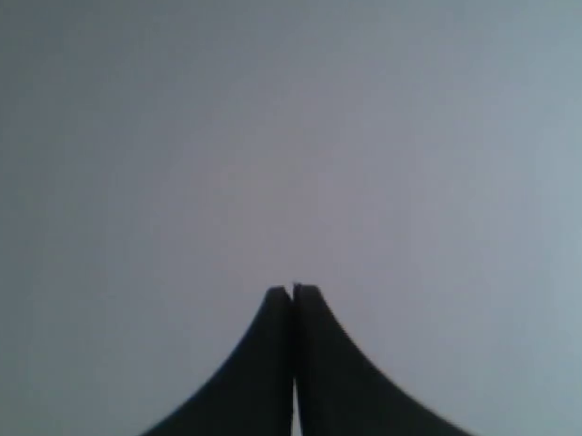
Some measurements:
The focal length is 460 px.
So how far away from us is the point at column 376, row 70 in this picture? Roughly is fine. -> 38 cm
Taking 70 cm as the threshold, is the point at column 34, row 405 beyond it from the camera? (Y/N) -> N
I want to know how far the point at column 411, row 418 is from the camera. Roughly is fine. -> 6 cm
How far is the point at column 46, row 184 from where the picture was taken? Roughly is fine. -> 38 cm
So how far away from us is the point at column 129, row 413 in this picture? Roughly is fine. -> 40 cm
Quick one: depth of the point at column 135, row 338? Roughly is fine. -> 39 cm
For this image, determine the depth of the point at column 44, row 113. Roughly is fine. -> 38 cm
